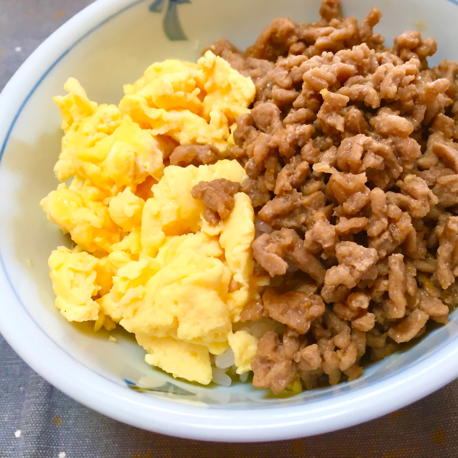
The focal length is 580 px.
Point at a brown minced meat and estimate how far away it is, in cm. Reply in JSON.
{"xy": [363, 190], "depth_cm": 13.6}
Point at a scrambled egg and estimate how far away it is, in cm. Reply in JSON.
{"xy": [154, 216], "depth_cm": 14.9}
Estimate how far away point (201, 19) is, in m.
0.19
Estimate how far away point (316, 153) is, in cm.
14.6
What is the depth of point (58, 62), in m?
0.17
